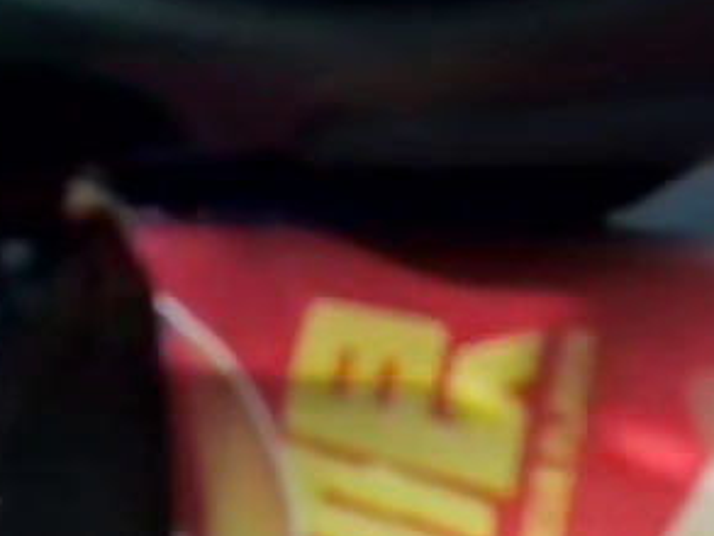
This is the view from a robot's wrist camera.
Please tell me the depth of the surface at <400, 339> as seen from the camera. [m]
Looks like 0.084 meters.

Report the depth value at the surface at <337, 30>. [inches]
It's roughly 2.2 inches from the lens.

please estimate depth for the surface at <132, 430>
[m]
Close to 0.082 meters.

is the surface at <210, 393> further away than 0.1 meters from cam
No.

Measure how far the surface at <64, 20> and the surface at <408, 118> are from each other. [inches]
Estimated: 1.1 inches.

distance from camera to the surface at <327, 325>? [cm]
Around 8.4 centimeters.

